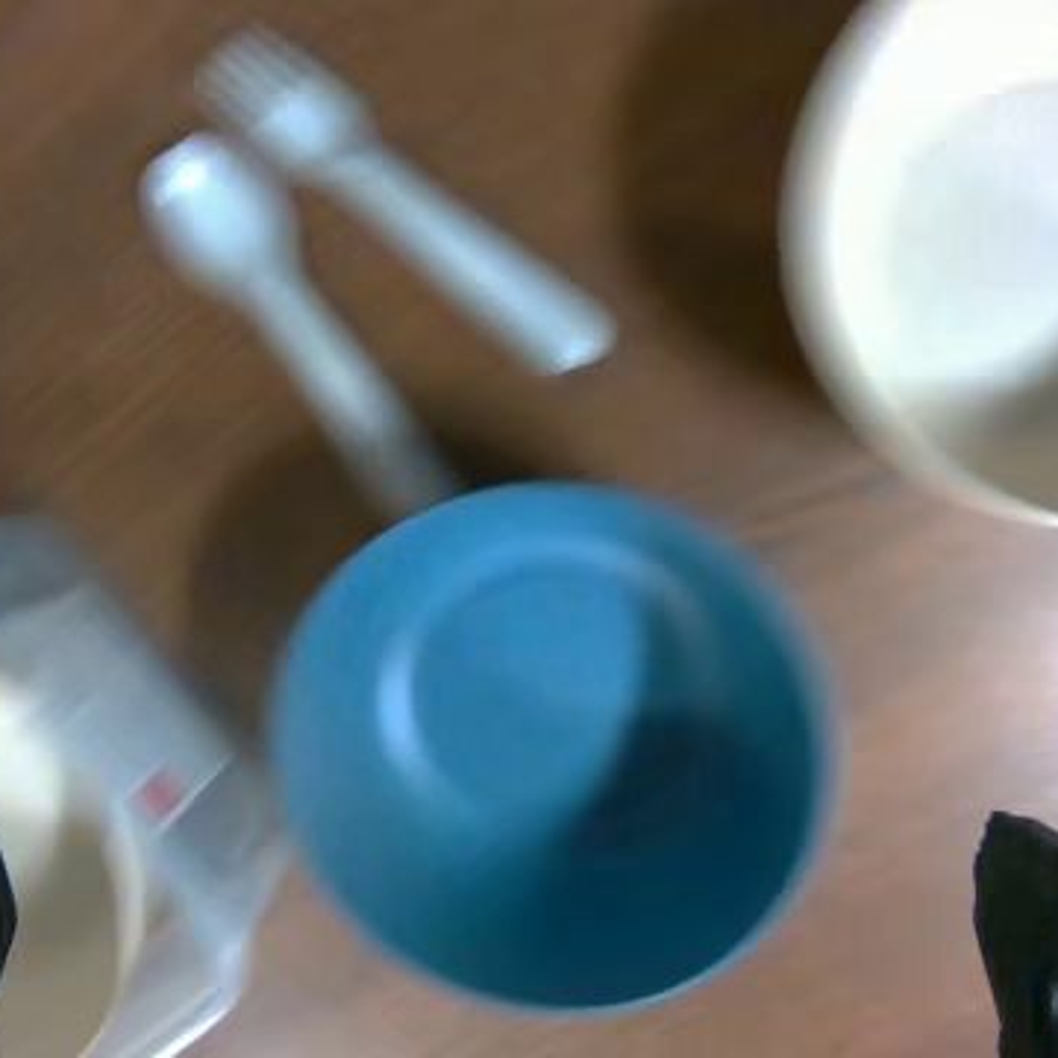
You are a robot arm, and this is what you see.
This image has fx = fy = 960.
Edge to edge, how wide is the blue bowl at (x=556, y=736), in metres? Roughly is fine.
about 0.17 metres
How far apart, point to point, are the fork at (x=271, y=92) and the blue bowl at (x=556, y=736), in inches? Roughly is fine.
about 10 inches
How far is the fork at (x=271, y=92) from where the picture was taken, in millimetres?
about 325 millimetres
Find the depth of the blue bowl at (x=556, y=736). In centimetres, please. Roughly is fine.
about 35 centimetres
